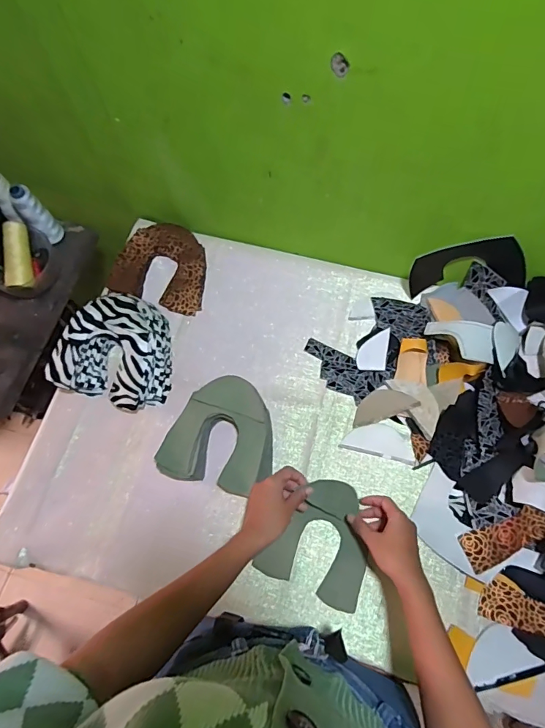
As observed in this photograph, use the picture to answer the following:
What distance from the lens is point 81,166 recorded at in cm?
78.1

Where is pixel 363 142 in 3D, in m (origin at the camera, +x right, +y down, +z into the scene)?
(0.115, -0.275, 0.549)

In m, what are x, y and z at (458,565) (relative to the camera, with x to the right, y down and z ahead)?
(0.259, 0.282, 0.568)

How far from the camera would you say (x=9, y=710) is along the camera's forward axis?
10.32 inches

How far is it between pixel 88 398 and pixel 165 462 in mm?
181

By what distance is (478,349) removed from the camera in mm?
623

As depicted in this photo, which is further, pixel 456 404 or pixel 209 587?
pixel 456 404

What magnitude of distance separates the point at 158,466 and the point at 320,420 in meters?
0.257

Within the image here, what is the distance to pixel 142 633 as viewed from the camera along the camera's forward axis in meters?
0.396

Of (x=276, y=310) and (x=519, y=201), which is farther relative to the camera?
(x=276, y=310)

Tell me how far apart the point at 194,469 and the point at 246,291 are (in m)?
0.314

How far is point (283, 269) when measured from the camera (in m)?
0.773

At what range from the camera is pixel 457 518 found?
595mm

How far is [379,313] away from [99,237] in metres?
0.554

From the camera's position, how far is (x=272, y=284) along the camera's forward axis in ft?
2.490

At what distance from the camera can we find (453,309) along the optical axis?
0.717 meters

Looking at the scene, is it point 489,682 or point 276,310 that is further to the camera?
point 276,310

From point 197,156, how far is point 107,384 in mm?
379

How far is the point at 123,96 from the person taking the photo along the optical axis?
59.9 centimetres

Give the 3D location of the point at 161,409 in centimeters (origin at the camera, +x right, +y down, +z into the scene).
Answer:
(-17.8, 7.5, 69.5)

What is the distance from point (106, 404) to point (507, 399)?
0.625m

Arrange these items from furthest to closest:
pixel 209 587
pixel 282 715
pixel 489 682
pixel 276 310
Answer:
1. pixel 276 310
2. pixel 489 682
3. pixel 209 587
4. pixel 282 715

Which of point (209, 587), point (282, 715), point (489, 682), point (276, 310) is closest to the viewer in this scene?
point (282, 715)
